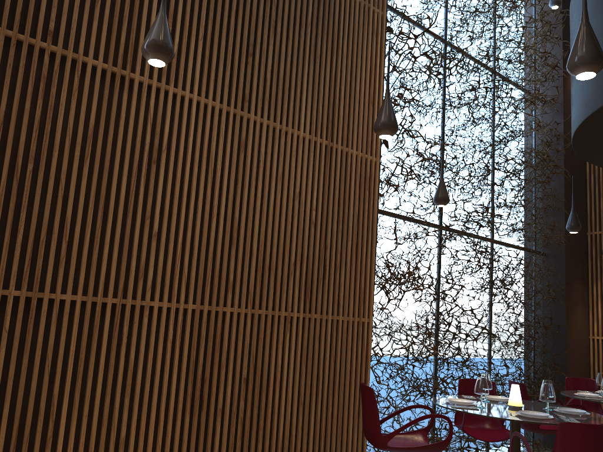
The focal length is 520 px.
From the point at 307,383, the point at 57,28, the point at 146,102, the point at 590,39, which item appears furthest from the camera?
the point at 307,383

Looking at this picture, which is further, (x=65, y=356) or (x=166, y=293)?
(x=166, y=293)

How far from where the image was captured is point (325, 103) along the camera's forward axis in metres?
5.84

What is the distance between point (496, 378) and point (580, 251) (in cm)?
318

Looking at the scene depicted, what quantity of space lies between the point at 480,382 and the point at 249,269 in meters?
2.56

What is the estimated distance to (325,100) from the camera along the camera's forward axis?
230 inches

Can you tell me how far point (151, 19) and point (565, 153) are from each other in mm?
7555

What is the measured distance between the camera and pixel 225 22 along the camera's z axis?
5.10 meters

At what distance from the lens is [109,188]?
432 cm

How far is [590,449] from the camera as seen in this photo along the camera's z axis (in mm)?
3722

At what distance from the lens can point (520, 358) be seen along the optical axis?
8440 millimetres

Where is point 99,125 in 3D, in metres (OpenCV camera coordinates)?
(-1.65, -0.94, 4.28)

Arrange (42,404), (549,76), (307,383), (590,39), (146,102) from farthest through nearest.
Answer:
(549,76) → (307,383) → (146,102) → (42,404) → (590,39)

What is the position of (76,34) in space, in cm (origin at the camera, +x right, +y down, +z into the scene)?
(-184, -168, 425)

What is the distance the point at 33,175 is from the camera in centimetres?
397

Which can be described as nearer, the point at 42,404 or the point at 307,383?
the point at 42,404

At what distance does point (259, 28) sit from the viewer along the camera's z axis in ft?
17.5

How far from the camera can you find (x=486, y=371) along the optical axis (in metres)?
7.53

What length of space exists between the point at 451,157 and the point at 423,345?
2.85 meters

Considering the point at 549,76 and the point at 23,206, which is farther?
the point at 549,76

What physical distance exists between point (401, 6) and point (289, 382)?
5.45 meters

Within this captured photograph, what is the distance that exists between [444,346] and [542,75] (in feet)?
18.0

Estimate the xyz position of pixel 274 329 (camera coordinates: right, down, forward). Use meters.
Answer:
(-0.27, 0.88, 5.16)
